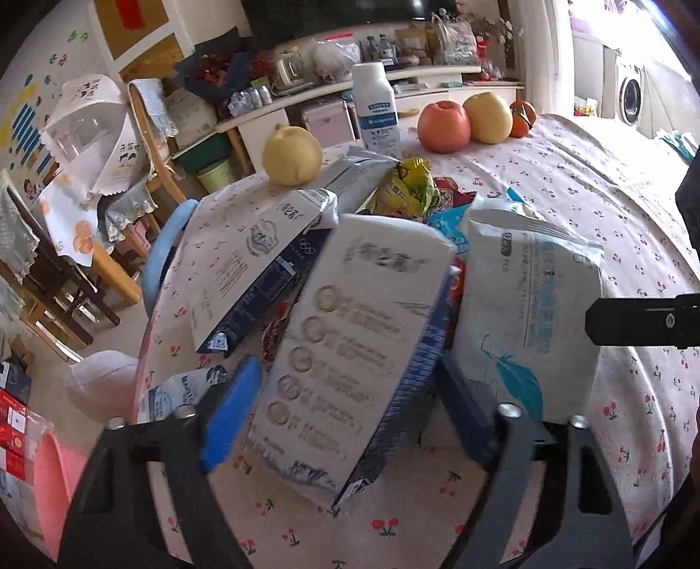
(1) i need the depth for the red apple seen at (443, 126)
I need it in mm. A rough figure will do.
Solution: 278
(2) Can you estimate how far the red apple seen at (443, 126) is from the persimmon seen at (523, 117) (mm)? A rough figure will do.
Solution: 170
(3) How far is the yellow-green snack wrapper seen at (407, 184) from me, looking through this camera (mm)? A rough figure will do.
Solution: 173
